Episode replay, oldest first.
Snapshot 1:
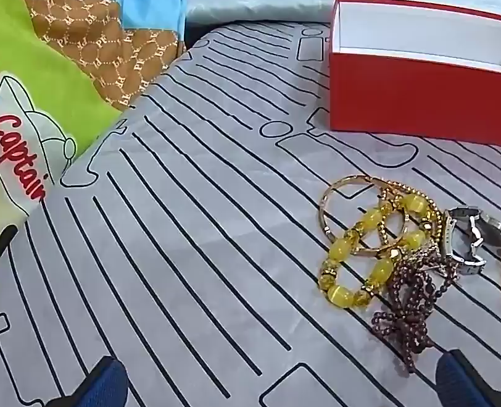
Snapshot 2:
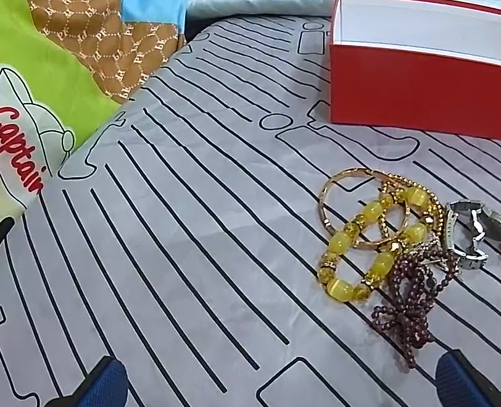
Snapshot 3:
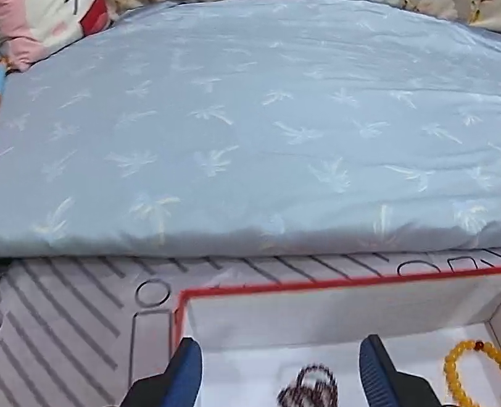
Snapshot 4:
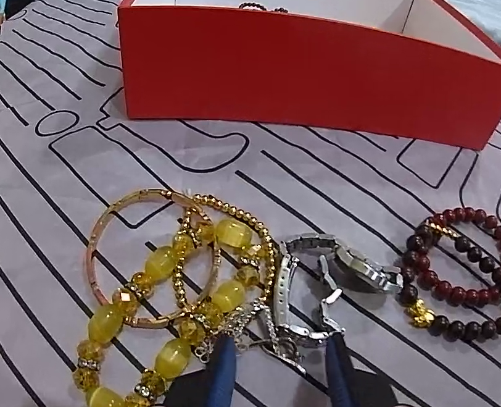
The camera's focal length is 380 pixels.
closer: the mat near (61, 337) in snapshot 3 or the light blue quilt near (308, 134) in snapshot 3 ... The mat.
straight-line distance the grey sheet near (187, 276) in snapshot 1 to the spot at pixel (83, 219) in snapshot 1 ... 10 cm.
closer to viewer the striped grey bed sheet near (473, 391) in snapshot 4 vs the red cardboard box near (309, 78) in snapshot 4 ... The striped grey bed sheet.
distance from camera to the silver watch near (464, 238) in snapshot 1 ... 20 cm.
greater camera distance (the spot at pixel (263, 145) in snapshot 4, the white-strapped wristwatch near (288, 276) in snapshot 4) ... The spot at pixel (263, 145) in snapshot 4.
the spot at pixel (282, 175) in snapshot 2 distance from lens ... 25 cm.
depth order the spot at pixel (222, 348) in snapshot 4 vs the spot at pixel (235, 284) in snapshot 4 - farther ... The spot at pixel (235, 284) in snapshot 4.
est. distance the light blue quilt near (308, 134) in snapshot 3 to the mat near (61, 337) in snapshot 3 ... 30 cm.
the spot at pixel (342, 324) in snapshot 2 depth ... 17 cm.
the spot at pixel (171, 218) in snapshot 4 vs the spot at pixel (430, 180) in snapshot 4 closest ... The spot at pixel (171, 218) in snapshot 4.
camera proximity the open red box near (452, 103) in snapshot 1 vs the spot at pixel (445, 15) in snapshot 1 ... The open red box near (452, 103) in snapshot 1.
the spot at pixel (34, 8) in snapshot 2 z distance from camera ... 33 cm.
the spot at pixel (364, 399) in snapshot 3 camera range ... 21 cm.
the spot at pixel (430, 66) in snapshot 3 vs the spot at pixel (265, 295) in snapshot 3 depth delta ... 42 cm.
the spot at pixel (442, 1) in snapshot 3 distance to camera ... 86 cm.
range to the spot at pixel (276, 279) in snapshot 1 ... 20 cm.
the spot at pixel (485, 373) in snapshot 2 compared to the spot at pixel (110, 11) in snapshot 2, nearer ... The spot at pixel (485, 373) in snapshot 2.
